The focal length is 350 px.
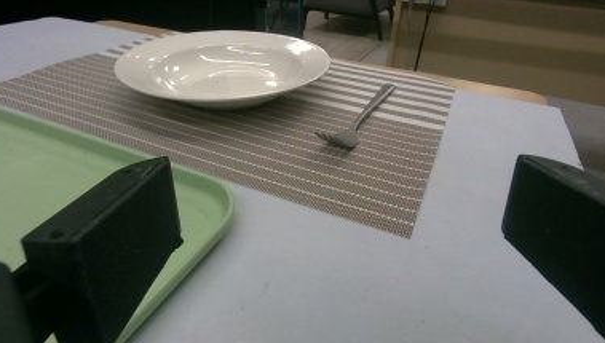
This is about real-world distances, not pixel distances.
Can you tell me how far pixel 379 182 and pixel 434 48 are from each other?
4.472ft

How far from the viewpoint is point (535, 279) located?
0.18 meters

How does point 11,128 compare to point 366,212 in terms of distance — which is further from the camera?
point 11,128

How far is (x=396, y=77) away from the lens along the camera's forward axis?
0.44 m

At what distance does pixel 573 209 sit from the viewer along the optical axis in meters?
0.07

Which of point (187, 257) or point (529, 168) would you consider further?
point (187, 257)

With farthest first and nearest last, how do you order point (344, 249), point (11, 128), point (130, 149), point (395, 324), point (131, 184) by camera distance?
point (11, 128)
point (130, 149)
point (344, 249)
point (395, 324)
point (131, 184)

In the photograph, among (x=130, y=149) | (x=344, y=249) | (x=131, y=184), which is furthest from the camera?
(x=130, y=149)

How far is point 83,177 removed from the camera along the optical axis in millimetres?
245

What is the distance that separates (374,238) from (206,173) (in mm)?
131

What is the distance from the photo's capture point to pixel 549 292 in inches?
6.92

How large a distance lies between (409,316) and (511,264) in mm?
74

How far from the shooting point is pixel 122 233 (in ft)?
0.23

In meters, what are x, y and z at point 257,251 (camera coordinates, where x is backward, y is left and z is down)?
(-0.200, 0.025, 0.046)

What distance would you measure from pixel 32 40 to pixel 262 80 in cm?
37.7

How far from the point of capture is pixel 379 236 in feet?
0.69

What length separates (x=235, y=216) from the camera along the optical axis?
22.4 centimetres

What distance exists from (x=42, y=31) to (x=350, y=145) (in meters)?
0.56

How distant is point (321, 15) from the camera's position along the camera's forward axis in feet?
12.72

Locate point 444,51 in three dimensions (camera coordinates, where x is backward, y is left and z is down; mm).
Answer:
(-1410, -586, -493)

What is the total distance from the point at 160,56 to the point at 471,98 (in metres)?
0.35

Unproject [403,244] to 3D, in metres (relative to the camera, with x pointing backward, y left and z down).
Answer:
(-0.203, -0.060, 0.044)

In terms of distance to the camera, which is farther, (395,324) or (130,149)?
(130,149)
